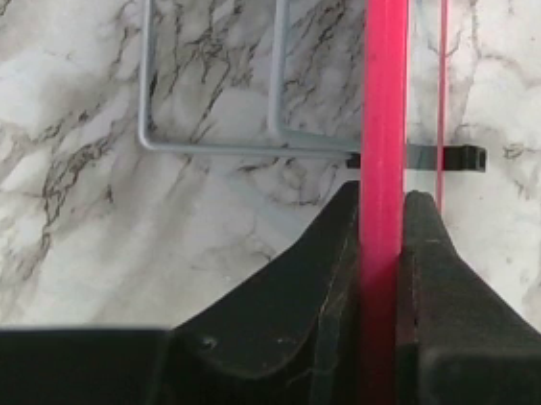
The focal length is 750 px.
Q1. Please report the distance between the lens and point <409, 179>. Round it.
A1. 39 cm

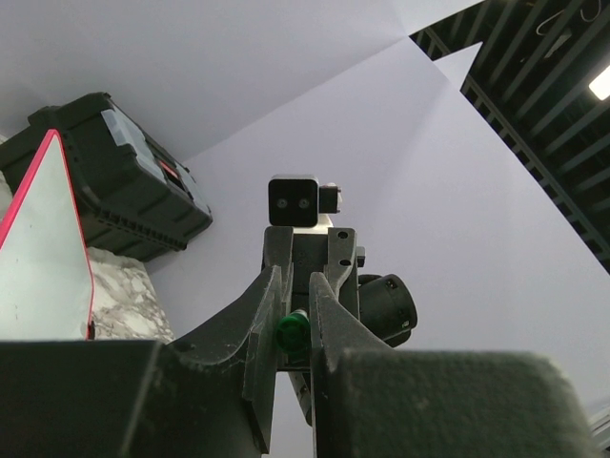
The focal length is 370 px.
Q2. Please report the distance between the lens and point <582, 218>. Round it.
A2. 309 cm

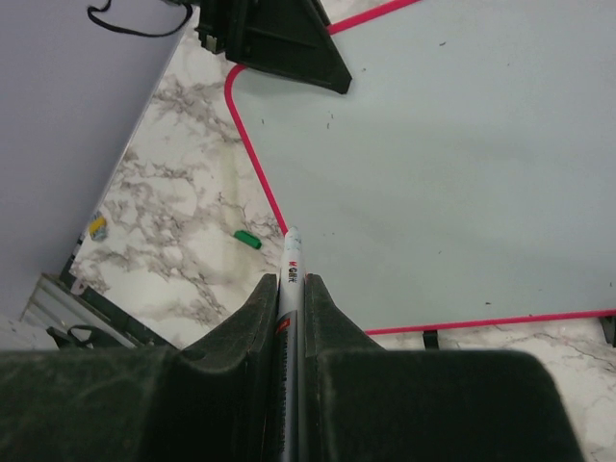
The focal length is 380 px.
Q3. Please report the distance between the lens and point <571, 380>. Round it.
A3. 33 cm

